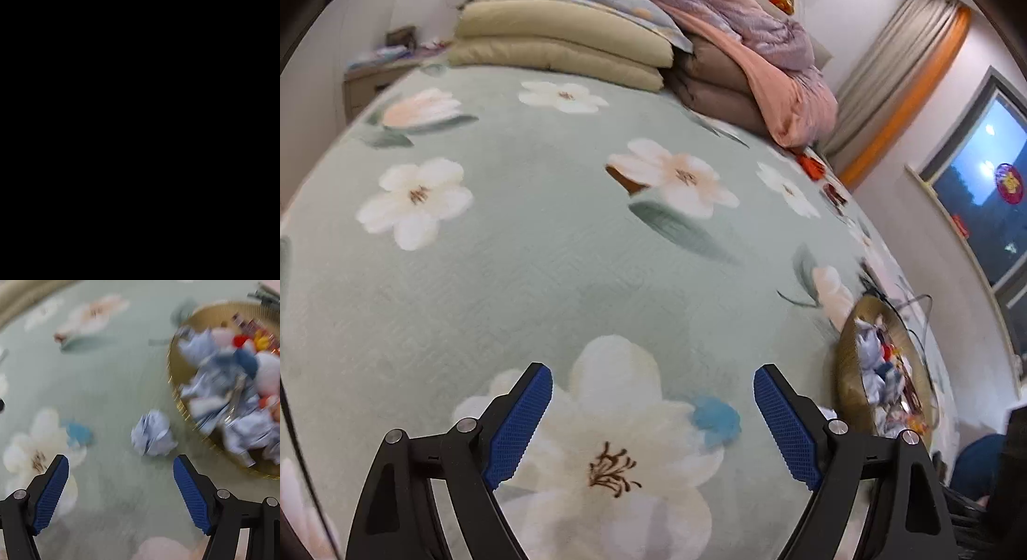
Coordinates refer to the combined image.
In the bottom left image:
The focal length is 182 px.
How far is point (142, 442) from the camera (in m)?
0.198
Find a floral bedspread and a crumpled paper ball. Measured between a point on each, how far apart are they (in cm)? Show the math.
Floral bedspread: at (112, 384), depth ≈ 29.2 cm
Crumpled paper ball: at (153, 437), depth ≈ 19.3 cm
Offset in the image plane ≈ 8.7 cm
Depth offset = 29.2 - 19.3 = 9.9 cm
Total distance = √(offset in the image plane² + depth offset²) = √(8.7² + 9.9²) = 13.2 cm
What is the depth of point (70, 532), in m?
0.198
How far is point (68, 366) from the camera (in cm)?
35.1
